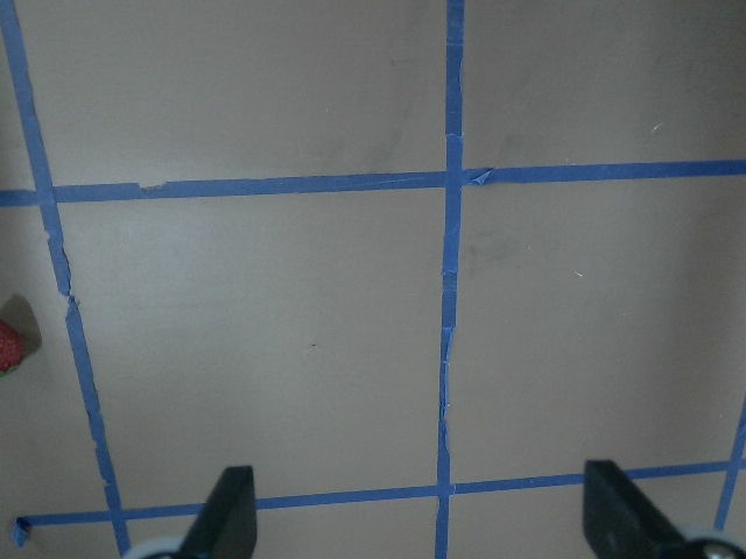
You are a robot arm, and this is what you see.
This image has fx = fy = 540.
> Is the strawberry leftward or rightward of the gripper?
Left.
> Ignoring left-right and up-down, how far ahead of the fingers along the gripper's axis is the strawberry? A rough figure will do.
16cm.
